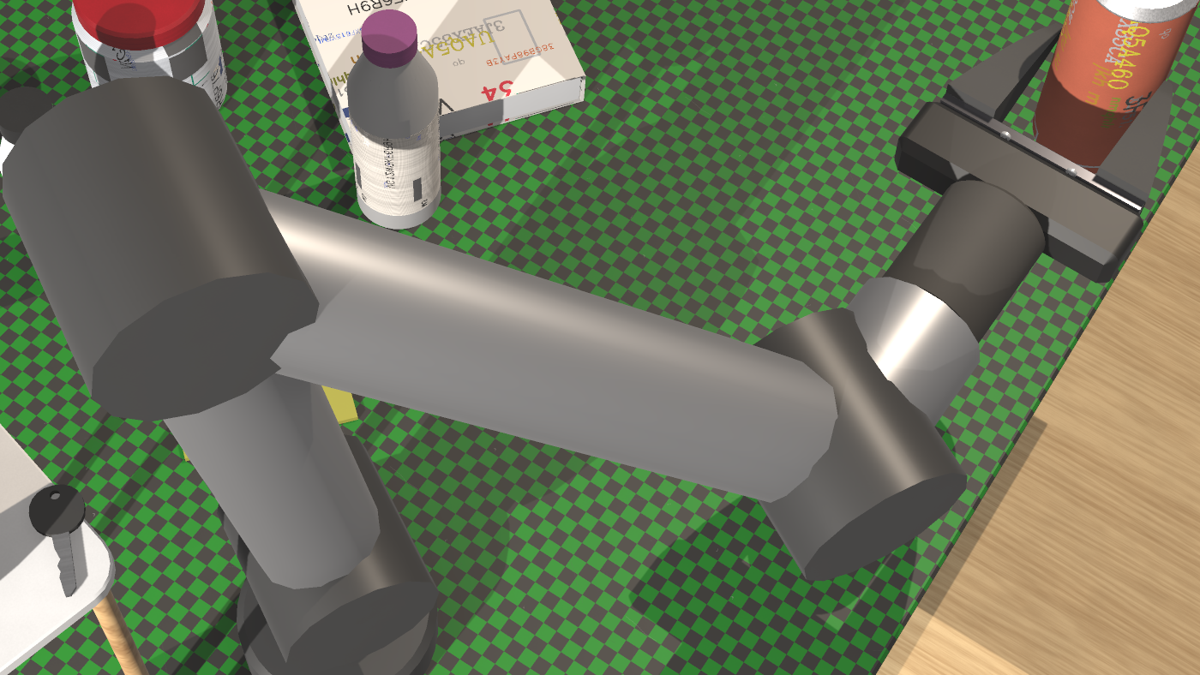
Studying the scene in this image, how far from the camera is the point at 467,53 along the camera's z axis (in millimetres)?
1163

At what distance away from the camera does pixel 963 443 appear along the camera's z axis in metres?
1.081

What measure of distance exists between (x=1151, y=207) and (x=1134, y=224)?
366 mm

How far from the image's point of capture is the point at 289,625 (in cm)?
86.6

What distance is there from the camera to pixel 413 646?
0.964 metres

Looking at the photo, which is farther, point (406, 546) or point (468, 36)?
point (468, 36)

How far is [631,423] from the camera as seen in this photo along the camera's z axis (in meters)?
0.705

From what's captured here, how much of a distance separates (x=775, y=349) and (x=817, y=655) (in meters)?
0.297

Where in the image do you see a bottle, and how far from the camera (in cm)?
(394,124), 103.5 cm

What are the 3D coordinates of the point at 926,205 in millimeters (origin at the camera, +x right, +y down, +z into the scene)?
(203, -82, 1161)

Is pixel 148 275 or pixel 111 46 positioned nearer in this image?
pixel 148 275

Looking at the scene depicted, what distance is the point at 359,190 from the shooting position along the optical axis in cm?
111.5

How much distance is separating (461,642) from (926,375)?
0.342 meters

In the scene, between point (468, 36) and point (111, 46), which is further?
point (468, 36)

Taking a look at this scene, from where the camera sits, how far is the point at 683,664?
1.005 metres

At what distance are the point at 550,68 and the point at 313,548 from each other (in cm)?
44.0

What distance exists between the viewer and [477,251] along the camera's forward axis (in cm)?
112.5

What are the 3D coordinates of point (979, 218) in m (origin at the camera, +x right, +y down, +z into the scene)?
(0.165, -0.052, 0.811)
